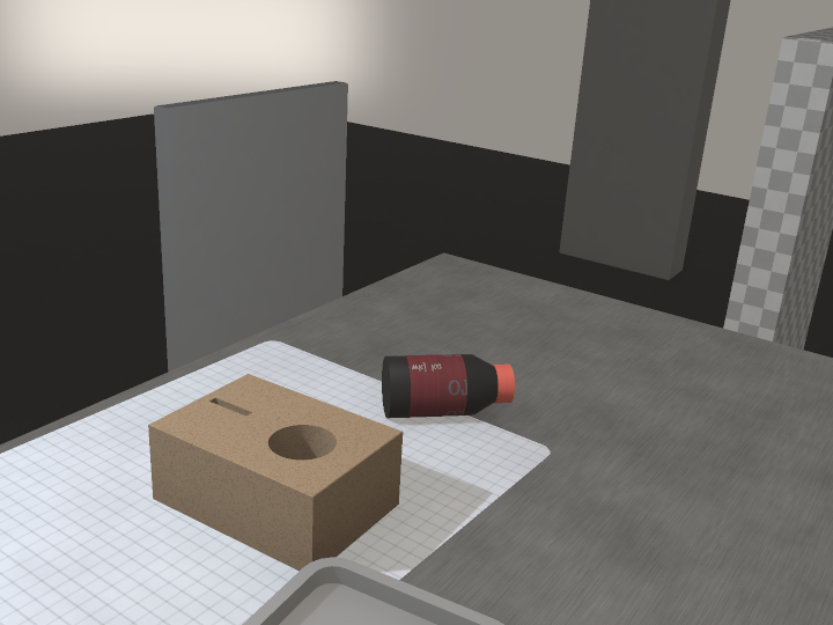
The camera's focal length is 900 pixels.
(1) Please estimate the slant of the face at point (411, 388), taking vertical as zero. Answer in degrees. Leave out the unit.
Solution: 24
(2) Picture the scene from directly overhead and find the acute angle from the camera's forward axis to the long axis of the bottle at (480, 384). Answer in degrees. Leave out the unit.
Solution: 79
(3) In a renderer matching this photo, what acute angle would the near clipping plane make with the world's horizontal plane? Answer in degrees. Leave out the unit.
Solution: 68
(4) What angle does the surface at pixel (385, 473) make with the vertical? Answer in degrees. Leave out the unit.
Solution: 0
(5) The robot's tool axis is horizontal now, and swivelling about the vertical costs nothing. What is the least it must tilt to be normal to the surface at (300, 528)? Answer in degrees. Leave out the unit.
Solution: 0
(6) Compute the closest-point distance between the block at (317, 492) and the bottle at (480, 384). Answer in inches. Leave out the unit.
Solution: 3
